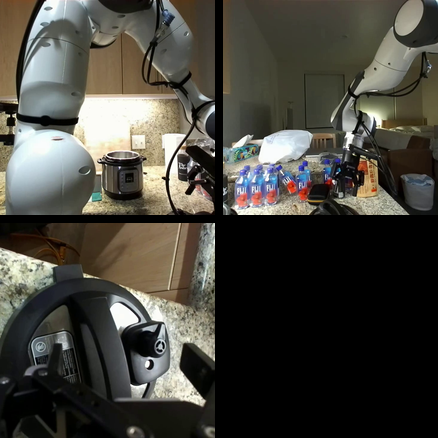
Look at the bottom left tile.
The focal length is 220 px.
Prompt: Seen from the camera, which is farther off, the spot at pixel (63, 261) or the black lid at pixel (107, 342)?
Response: the spot at pixel (63, 261)

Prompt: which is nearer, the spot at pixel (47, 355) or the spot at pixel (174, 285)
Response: the spot at pixel (47, 355)

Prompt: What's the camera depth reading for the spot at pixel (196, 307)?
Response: 16.8 inches

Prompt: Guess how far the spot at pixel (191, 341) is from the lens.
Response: 16.4 inches

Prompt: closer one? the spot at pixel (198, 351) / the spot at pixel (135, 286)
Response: the spot at pixel (198, 351)

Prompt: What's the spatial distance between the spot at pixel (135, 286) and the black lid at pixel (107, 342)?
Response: 18.2 inches

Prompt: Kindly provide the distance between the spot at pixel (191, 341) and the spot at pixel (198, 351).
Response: 11.1 inches

